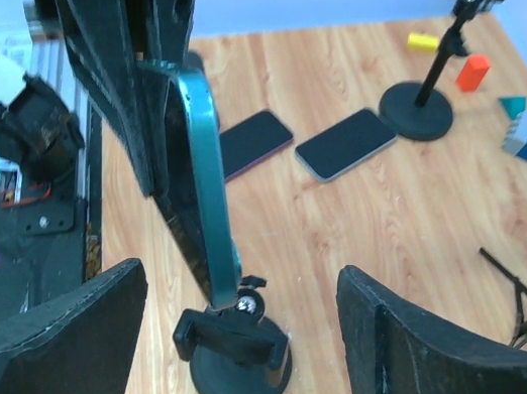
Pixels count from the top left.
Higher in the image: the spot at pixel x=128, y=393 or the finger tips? the finger tips
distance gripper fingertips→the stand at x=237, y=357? about 16.3 centimetres
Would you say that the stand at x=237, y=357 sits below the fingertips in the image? yes
